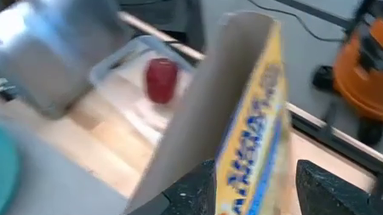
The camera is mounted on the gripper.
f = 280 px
Question: From the wrist camera, does the red fruit at (161, 81) show up left or right of the gripper?
Answer: left

Question: Compute the distance along the gripper's forward axis from the finger tips to the red fruit at (161, 81).
Answer: roughly 387 mm

